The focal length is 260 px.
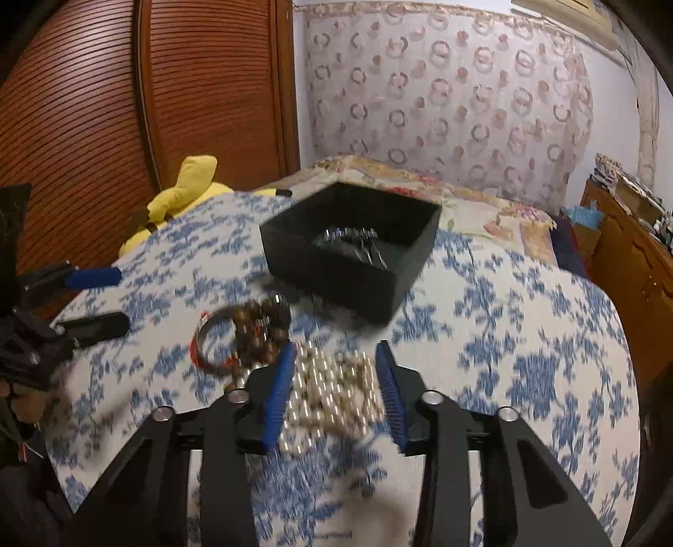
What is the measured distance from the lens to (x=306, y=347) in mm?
181

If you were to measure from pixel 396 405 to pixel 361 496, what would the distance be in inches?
3.28

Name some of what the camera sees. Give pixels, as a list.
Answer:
- wooden louvred door (126,105)
- pearl necklace (332,391)

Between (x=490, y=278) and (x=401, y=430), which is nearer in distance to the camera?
(x=401, y=430)

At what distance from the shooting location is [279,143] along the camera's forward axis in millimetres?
1202

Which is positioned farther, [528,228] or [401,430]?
[528,228]

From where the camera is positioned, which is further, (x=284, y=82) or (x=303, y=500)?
(x=284, y=82)

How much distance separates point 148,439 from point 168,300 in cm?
21.9

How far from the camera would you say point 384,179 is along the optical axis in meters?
1.23

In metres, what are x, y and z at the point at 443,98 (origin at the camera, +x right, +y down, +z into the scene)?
(0.790, -1.348, 1.406)

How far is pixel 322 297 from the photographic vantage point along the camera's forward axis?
22.3 centimetres

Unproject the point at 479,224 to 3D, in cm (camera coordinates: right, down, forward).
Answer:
(57.9, -24.1, 90.7)

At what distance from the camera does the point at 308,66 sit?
1.62 meters

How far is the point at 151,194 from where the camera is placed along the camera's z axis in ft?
2.33

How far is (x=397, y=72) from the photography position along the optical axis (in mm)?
1410

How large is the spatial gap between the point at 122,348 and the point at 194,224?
9.16 inches

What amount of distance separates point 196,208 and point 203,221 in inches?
2.66

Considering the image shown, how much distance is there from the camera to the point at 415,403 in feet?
0.25
